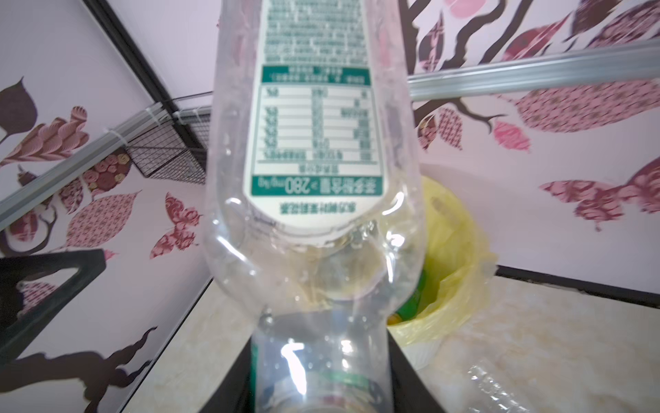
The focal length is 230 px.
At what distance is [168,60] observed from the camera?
0.540m

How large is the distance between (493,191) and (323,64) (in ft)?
1.702

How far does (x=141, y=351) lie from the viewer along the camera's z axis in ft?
2.091

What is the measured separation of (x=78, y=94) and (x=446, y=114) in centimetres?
73.4

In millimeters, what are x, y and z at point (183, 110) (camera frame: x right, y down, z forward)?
(-359, -210, 609)

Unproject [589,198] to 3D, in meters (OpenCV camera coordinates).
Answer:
(0.472, 0.005, 0.406)

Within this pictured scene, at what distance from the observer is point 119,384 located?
59.8cm

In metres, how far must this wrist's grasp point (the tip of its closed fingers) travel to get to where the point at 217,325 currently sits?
0.663

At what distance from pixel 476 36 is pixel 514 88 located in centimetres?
8.3

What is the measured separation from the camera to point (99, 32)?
50.3cm

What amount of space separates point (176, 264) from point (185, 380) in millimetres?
288

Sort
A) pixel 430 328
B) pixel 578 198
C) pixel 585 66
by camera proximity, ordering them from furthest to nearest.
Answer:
pixel 578 198 → pixel 585 66 → pixel 430 328

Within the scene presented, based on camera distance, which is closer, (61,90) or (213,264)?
(213,264)

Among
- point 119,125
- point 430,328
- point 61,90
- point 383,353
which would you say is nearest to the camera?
point 383,353

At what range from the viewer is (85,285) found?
0.535 ft

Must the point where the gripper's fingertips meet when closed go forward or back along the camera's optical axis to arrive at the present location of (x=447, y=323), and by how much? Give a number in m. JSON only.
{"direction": "forward", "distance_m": 0.148}

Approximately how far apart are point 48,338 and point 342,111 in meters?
0.763

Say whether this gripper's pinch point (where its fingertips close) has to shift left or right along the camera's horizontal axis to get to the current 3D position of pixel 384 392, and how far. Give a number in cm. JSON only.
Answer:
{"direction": "right", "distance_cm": 1.7}

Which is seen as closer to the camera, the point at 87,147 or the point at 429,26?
the point at 429,26

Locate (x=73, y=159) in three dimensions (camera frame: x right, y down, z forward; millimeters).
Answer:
(-502, -69, 470)

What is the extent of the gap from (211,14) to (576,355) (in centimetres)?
86.8

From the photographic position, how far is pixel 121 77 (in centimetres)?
54.5

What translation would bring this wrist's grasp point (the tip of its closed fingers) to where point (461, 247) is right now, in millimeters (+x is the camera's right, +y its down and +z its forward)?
(197, 16, 226)

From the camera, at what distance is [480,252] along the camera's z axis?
0.263m

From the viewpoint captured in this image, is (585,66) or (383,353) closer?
(383,353)

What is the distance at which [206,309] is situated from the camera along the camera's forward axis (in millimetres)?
671

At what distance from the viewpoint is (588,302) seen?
44.9 cm
